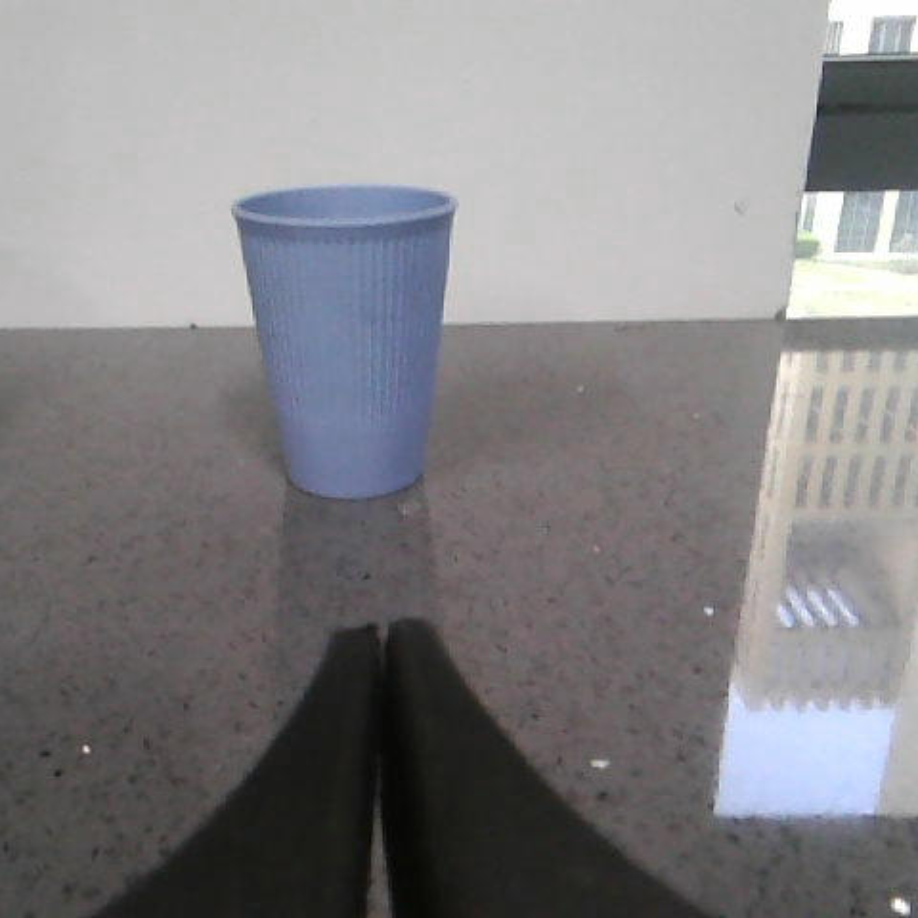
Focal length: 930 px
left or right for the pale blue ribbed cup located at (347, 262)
Left

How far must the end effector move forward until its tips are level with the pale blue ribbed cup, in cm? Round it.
About 21 cm

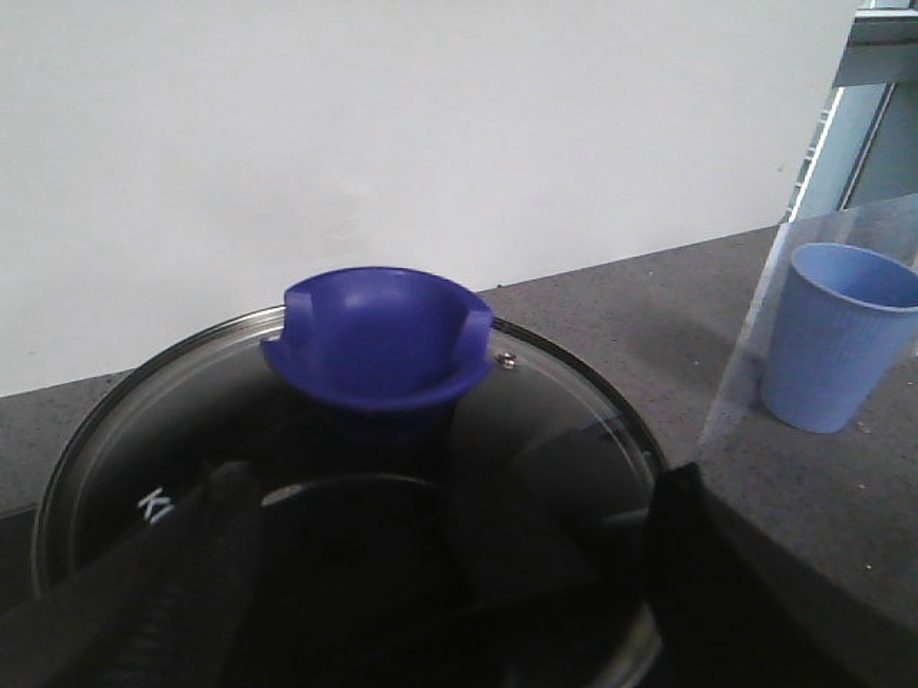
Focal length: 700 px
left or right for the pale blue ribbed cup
Right

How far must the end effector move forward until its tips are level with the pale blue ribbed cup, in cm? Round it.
About 27 cm

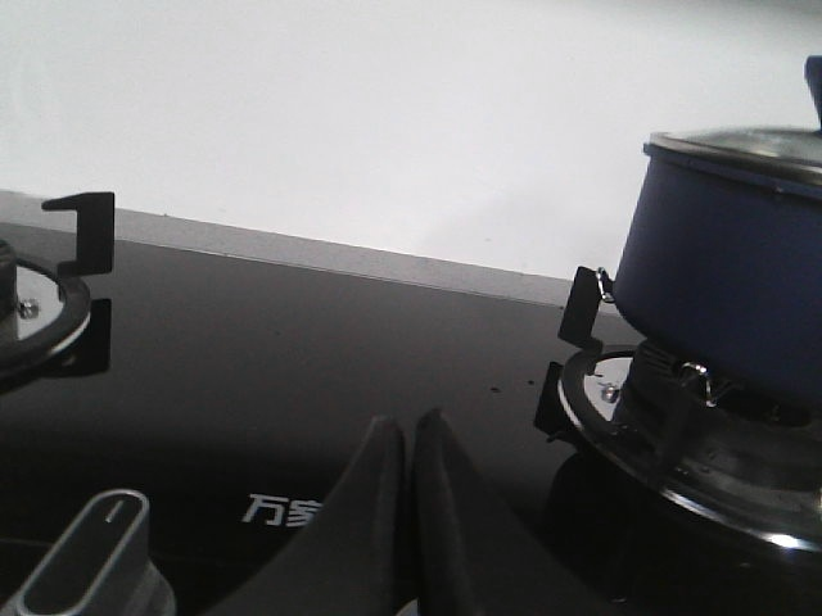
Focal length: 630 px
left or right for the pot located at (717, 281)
Right

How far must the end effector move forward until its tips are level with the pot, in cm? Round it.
About 15 cm

